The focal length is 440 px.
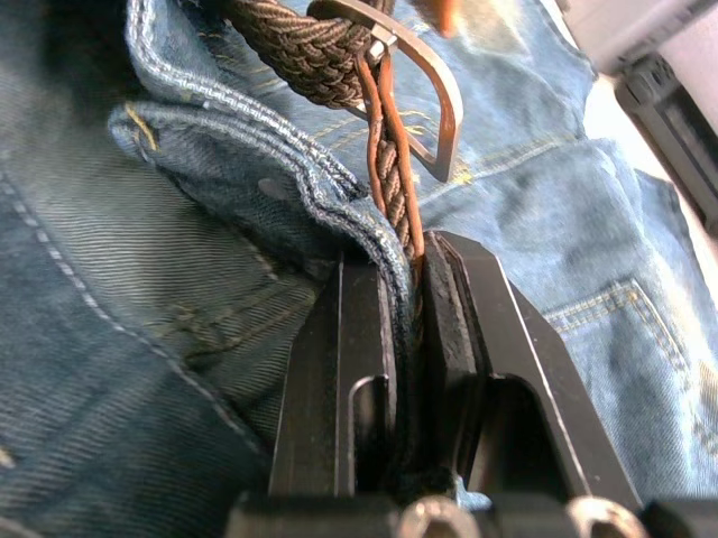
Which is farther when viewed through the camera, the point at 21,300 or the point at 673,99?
the point at 673,99

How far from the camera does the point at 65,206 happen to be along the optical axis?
103 millimetres

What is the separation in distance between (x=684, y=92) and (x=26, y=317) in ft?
1.821

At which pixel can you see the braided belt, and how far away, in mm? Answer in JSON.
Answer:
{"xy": [304, 45], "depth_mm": 102}

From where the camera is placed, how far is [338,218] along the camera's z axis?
7.8 cm

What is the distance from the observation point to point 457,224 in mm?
183

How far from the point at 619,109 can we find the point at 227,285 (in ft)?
1.502

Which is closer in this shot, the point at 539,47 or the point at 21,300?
the point at 21,300

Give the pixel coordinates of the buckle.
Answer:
(436, 82)

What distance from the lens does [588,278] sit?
0.209m

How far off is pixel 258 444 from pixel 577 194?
7.85 inches

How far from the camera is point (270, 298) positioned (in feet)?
0.378

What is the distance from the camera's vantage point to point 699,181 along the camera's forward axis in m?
0.408

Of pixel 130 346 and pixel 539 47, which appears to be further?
pixel 539 47

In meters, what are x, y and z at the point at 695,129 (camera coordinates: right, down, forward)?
(0.326, -0.133, 0.424)

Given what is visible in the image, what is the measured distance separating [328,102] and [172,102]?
1.79 inches

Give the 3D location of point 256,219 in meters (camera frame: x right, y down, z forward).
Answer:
(-0.024, -0.012, 0.109)

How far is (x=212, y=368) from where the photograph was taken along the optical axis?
101 mm

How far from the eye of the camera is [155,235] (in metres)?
0.110
